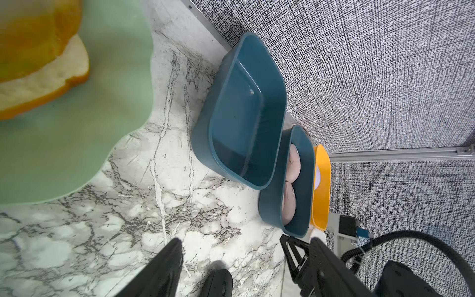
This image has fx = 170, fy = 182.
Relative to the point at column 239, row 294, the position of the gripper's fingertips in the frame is higher.
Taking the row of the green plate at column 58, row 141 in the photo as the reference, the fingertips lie below it.
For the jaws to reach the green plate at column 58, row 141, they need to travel 153 mm left, 32 mm up and 65 mm forward.
